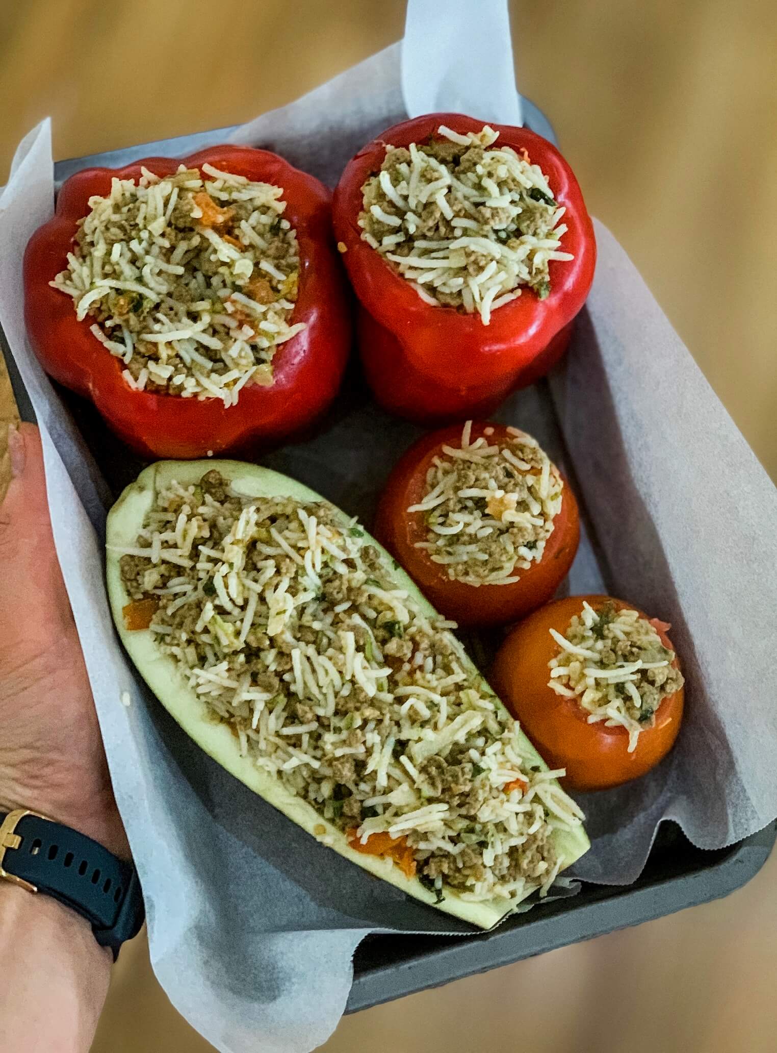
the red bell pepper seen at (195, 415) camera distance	34 centimeters.
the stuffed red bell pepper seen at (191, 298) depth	33 centimeters.
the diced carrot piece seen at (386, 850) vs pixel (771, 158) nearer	The diced carrot piece seen at (386, 850).
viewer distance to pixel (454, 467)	36 centimeters.
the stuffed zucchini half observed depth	33 centimeters.
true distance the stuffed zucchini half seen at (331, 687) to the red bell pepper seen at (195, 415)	9 centimeters.
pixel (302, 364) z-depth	35 centimeters.
